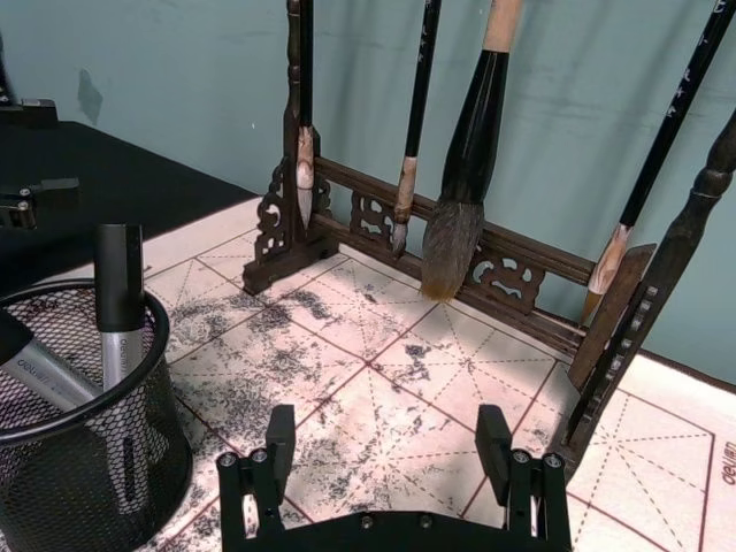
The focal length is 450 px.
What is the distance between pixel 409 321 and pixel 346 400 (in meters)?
0.09

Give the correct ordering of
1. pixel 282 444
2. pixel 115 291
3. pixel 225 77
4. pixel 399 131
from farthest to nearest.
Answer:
pixel 225 77
pixel 399 131
pixel 115 291
pixel 282 444

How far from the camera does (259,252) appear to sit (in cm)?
35.6

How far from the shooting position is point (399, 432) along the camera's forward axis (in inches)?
10.43

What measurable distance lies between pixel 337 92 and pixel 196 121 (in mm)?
223

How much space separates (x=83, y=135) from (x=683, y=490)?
75.6cm

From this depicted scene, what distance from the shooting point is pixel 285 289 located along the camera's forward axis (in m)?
0.37

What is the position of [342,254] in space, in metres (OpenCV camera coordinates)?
(-0.025, -0.021, 0.423)

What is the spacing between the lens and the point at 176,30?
1.629ft

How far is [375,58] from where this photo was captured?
37.7 cm

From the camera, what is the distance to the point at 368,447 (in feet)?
0.84

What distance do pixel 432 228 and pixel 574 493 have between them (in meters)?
0.16

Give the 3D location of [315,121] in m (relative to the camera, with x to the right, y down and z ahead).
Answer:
(-0.052, -0.153, 0.440)

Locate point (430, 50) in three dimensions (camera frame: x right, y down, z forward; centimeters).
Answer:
(3.2, -11.9, 23.3)

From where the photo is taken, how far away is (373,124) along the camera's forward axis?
403 millimetres

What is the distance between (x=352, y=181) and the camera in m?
0.32

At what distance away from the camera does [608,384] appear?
0.23 metres

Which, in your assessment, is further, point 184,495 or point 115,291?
point 184,495

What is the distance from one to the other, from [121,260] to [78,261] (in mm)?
250

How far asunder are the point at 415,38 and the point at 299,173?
14.7cm

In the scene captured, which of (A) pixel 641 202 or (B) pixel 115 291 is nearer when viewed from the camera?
(B) pixel 115 291

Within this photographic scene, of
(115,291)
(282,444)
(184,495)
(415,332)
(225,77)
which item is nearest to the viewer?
(282,444)

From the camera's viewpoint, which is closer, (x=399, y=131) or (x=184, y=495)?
(x=184, y=495)
